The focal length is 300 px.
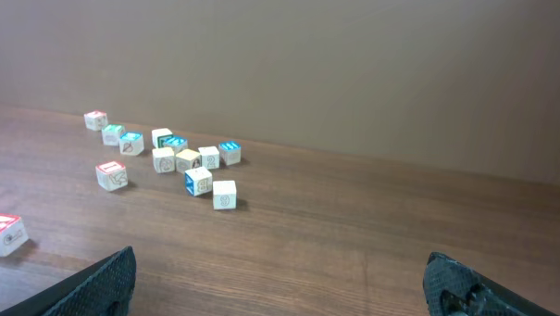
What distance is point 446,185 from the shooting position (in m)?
0.549

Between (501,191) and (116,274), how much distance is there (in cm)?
65.1

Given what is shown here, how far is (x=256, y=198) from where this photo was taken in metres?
0.450

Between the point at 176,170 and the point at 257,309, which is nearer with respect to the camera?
the point at 257,309

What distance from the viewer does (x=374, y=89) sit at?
57.2cm

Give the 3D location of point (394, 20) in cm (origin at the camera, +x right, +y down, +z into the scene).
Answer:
(20.0, -23.8, 51.7)

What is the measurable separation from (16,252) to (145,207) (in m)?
0.137

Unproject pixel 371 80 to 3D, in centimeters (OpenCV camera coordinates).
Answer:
(17.3, -14.7, 56.5)

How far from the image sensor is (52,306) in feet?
0.201

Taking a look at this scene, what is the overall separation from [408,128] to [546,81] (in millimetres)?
240

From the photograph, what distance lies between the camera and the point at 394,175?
0.563 meters

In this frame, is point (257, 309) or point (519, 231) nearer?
point (257, 309)

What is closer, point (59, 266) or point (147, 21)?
point (59, 266)

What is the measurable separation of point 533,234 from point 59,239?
0.631 metres

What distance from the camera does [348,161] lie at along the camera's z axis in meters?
0.596

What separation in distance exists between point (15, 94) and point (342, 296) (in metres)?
0.808

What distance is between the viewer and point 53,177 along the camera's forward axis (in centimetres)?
44.3

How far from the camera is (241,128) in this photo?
642mm

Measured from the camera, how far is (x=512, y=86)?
0.536 metres

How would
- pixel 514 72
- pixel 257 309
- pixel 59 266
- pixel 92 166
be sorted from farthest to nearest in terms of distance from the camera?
pixel 514 72
pixel 92 166
pixel 59 266
pixel 257 309

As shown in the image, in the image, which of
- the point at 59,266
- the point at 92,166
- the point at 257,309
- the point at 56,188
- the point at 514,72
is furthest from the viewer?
the point at 514,72

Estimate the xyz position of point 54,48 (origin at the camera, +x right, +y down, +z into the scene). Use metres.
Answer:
(-0.468, -0.227, 0.616)

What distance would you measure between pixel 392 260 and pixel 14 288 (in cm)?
39.1
